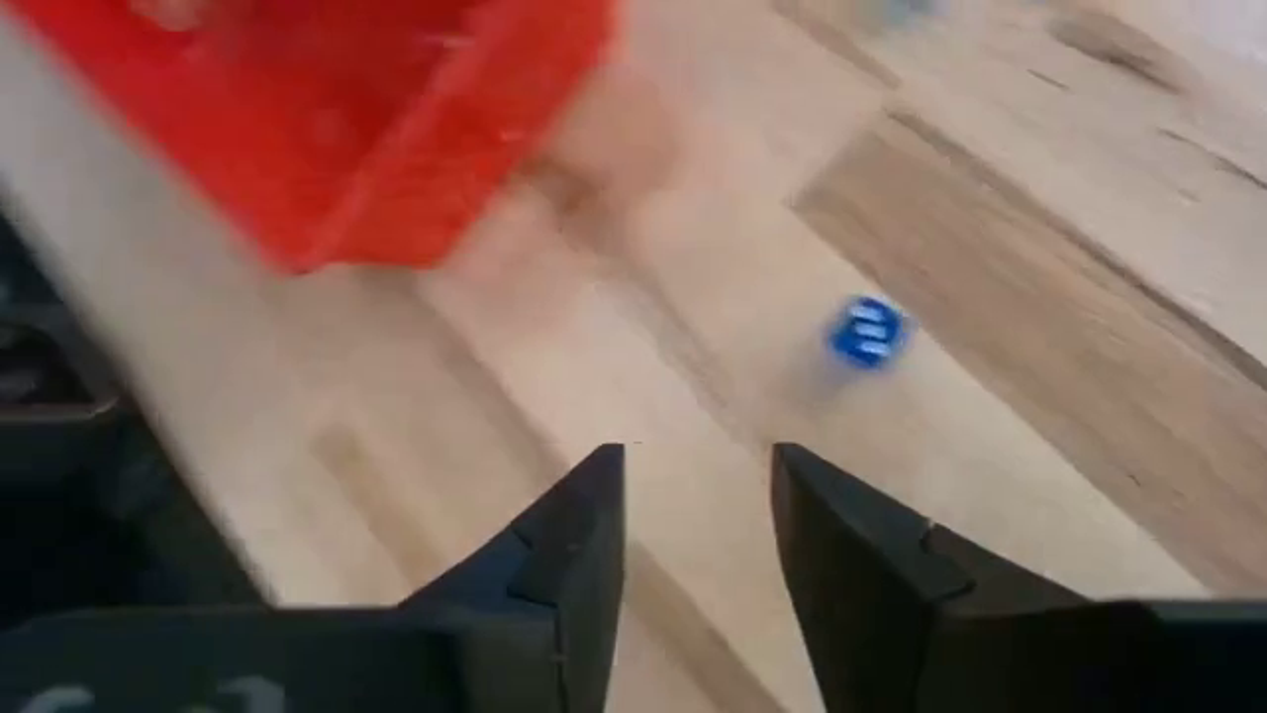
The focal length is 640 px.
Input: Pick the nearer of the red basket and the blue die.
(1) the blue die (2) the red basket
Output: 1
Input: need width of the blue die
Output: 15 mm.
